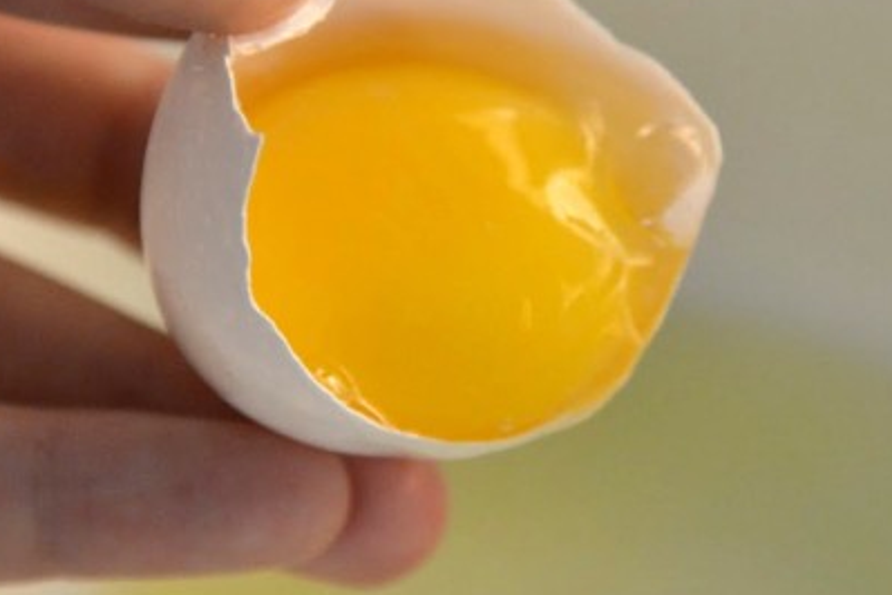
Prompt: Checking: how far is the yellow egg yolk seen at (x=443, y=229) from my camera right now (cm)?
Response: 30.8

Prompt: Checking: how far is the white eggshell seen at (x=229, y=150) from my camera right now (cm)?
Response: 28.8

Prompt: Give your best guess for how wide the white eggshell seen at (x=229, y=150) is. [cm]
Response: 4.3

